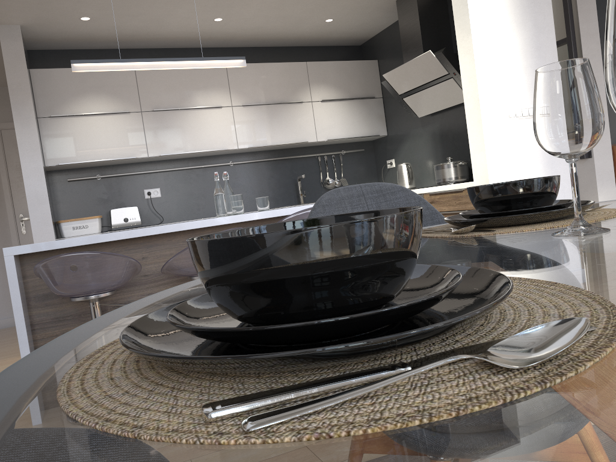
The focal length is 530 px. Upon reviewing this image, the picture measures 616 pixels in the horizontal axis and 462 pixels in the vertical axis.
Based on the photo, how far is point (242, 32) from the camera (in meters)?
4.92

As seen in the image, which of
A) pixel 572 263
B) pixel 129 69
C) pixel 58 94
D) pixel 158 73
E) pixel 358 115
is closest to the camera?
pixel 572 263

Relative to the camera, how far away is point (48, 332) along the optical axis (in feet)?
8.79

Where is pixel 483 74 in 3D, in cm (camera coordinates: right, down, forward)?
(116, -103, 352)

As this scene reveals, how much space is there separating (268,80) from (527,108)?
2466mm

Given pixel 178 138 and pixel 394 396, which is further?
pixel 178 138

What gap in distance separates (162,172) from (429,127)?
2553 millimetres

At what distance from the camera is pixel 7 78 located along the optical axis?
13.2 feet

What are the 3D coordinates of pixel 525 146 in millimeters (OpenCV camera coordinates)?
(1493, -580, 3663)

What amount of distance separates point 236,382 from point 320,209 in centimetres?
110

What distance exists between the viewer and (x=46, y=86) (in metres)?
4.38

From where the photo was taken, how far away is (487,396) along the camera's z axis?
22 centimetres

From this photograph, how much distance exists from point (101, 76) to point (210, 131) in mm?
1013

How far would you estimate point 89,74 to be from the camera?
451cm

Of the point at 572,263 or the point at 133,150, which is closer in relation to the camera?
the point at 572,263

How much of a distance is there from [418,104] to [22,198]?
419 centimetres

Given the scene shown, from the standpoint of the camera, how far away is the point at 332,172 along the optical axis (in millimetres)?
5748

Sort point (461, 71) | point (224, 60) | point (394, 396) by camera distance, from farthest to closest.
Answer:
1. point (461, 71)
2. point (224, 60)
3. point (394, 396)

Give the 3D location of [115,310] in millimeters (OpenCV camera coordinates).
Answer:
(-214, 88, 591)

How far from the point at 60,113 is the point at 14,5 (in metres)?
0.93

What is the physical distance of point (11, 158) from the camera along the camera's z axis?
5606 millimetres

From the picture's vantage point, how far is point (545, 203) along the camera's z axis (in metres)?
0.92

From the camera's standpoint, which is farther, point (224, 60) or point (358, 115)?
point (358, 115)
